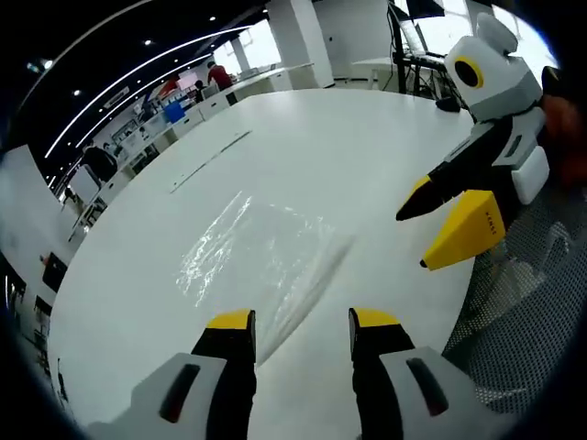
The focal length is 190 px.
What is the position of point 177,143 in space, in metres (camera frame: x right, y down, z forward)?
(-0.609, -0.386, 0.783)

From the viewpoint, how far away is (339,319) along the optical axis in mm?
156

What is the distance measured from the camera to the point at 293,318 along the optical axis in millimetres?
167

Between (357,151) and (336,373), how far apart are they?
0.33 meters

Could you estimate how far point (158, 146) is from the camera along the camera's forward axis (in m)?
3.15

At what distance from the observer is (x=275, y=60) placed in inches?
147.12

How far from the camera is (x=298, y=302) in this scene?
0.18 meters

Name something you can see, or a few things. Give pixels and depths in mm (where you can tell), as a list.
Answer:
- white table [384,147]: 308 mm
- clear plastic zip bag [261,257]

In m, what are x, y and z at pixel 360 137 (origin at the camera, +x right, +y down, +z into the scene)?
(0.127, -0.167, 0.349)

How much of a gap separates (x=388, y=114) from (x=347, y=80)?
4.58 meters

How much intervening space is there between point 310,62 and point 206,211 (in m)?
3.98

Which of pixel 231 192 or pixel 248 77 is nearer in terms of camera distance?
pixel 231 192

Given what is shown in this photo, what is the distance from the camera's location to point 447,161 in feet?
0.39

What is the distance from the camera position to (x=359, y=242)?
20.3cm

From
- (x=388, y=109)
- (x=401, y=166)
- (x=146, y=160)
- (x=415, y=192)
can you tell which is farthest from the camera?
(x=146, y=160)

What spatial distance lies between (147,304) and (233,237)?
0.19m

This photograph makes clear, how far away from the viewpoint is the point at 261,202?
0.29 m

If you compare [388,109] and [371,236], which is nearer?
[371,236]
